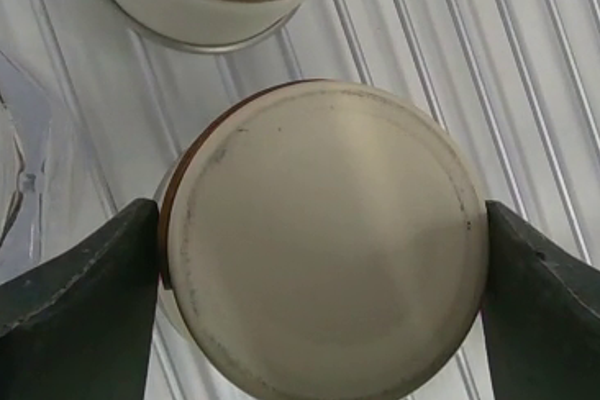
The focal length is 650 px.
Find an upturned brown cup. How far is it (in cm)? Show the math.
Location: (309, 286)
Endpoints: (161, 248), (487, 248)
Apparent size = 487 - 161 = 326 px
Real size ≈ 6.4 cm
Distance = focal length × real size / apparent size = 650 × 6.4 / 326 = 12.8 cm
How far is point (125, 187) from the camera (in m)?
0.23
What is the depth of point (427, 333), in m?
0.12
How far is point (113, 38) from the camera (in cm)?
23.6
